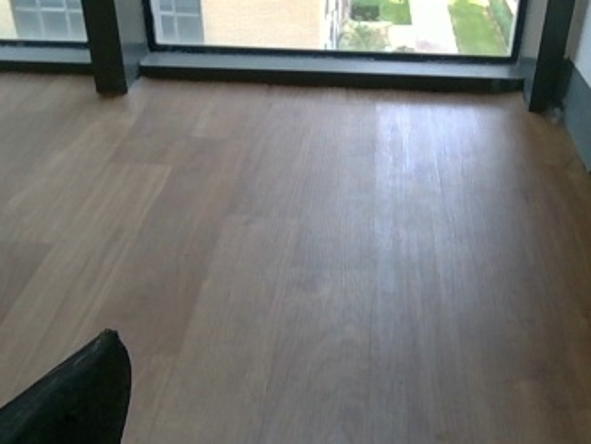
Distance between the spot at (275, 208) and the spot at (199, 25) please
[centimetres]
My estimate is 76.3cm.
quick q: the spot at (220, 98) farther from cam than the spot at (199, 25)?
no
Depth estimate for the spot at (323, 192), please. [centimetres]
Its depth is about 111.0cm.
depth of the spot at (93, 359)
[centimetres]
It's about 9.2cm away.
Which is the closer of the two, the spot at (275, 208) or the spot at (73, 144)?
The spot at (275, 208) is nearer.
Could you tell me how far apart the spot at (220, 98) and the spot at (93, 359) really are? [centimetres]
Estimated: 137.8cm.
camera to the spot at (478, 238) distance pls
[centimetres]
It's 99.0cm away.
